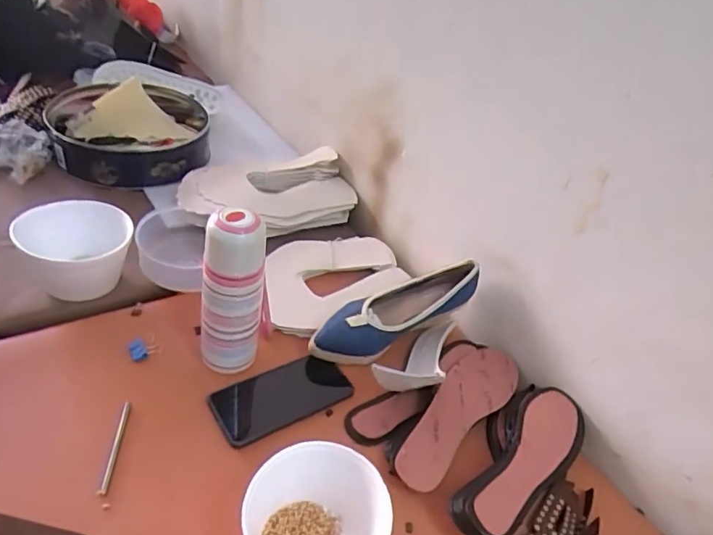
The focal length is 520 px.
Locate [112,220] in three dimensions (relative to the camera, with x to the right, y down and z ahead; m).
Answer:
(-0.308, -0.060, 0.668)

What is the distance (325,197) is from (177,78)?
15.98 inches

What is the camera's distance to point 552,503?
1.774ft

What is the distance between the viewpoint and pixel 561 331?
625 mm

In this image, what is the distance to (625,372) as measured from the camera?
1.866 feet

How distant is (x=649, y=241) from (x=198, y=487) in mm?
520

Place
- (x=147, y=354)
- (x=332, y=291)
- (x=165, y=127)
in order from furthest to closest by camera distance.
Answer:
1. (x=165, y=127)
2. (x=332, y=291)
3. (x=147, y=354)

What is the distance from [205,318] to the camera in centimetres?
57.8

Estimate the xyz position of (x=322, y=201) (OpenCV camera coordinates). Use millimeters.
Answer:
(-55, -107, 855)

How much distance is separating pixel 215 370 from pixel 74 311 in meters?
0.19

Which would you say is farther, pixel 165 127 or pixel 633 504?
pixel 165 127

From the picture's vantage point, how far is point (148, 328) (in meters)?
0.65

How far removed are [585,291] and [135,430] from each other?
1.702ft

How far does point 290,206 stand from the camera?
2.720ft

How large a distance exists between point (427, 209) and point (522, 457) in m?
0.40

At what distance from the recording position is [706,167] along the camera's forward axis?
1.520 feet

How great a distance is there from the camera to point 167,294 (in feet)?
2.27

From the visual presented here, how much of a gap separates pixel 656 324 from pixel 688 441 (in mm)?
124

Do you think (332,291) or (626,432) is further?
(332,291)

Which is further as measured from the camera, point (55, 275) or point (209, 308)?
point (55, 275)

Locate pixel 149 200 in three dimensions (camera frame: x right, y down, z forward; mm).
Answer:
(-325, -106, 829)

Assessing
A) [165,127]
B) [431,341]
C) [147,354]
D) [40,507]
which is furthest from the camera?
[165,127]

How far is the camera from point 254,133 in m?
1.05
